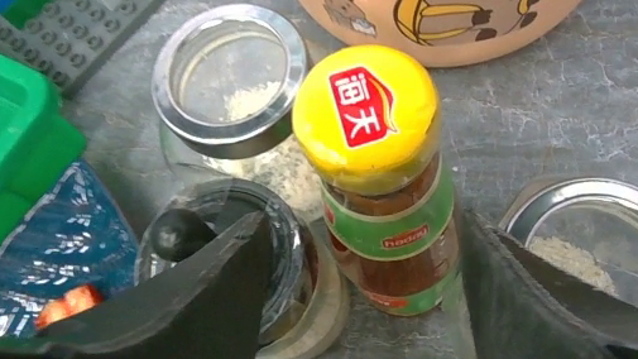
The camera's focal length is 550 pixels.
- If the gripper swept sideways toward the silver-lidded jar seen at (x=235, y=58), which of its sides, left or right, would the gripper reach last, as seen from the camera?
= left
- Would the yellow-capped bottle seen at (x=365, y=108) take up less of the picture if it were relocated to the silver-lidded jar seen at (x=235, y=58)'s position?
= yes
- If someone denied that the silver-lidded jar seen at (x=235, y=58) is farther from the camera than the yellow-capped bottle seen at (x=365, y=108), would they be wrong or right?
= wrong
- For an arm entering from the left edge of the camera's view, which of the silver-lidded jar seen at (x=235, y=58) or the yellow-capped bottle seen at (x=365, y=108) is first in line?
= the silver-lidded jar
